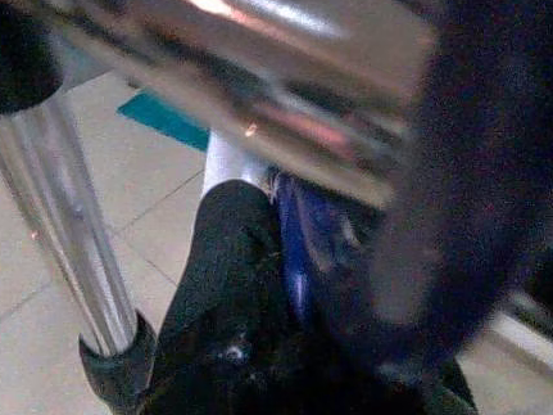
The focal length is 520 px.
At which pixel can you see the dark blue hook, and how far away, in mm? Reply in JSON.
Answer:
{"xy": [453, 117], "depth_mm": 62}

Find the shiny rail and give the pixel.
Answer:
(198, 3)

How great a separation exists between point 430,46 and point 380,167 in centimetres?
1.5

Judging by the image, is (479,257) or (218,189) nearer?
(479,257)

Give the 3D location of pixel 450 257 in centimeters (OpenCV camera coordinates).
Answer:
(2.1, 0.6, 6.5)

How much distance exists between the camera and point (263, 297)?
0.067m

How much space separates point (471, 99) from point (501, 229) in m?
0.016

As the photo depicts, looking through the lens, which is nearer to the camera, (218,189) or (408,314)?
(408,314)

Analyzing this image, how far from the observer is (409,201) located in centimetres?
6.5

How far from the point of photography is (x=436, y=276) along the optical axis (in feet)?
0.216

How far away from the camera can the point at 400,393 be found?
6.8 cm

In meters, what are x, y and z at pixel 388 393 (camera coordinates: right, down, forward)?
(0.014, 0.023, 0.068)

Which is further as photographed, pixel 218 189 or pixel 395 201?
pixel 218 189

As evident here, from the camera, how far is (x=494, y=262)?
0.211 ft

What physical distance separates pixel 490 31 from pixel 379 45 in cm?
1.3

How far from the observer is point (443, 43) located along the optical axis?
0.202 ft

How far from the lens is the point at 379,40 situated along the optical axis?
0.201ft

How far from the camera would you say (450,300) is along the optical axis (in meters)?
0.066
